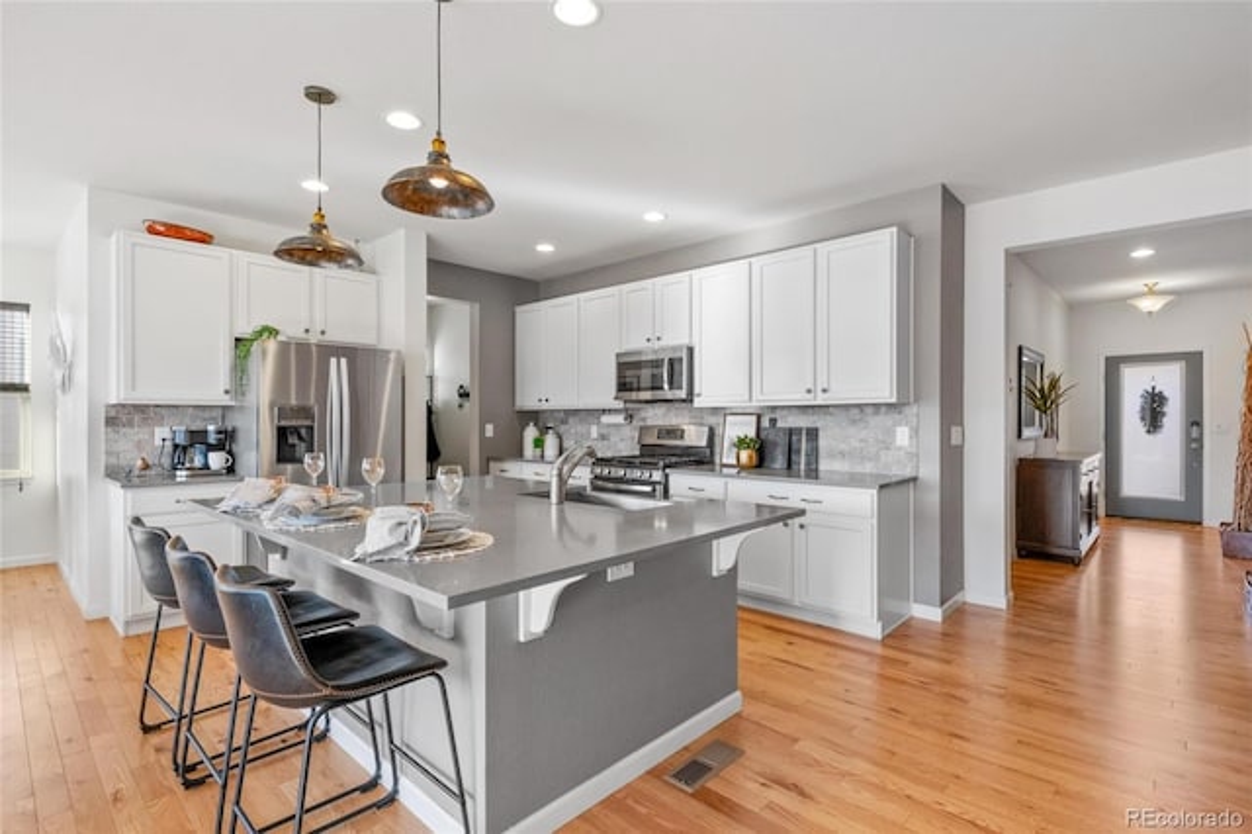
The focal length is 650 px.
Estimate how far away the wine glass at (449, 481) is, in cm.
230.4
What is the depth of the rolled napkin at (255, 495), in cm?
239.6
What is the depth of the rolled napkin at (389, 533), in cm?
165.1
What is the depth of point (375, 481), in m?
2.467
